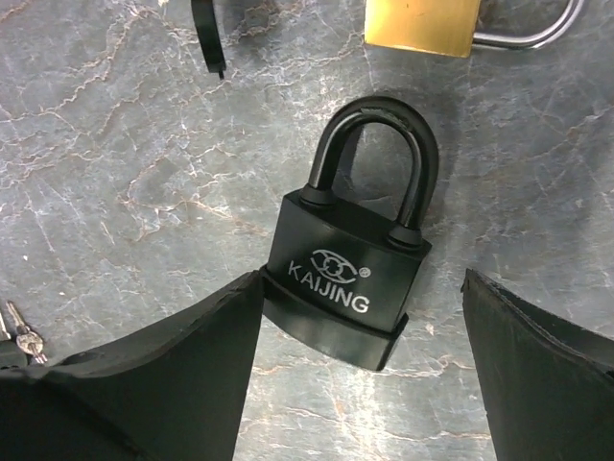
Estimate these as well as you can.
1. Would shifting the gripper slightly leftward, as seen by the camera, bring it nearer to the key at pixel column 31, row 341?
Yes.
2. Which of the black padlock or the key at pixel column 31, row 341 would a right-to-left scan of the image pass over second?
The key.
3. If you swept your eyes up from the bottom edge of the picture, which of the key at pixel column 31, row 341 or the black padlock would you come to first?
The key.
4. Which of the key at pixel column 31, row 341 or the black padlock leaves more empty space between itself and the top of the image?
The key.
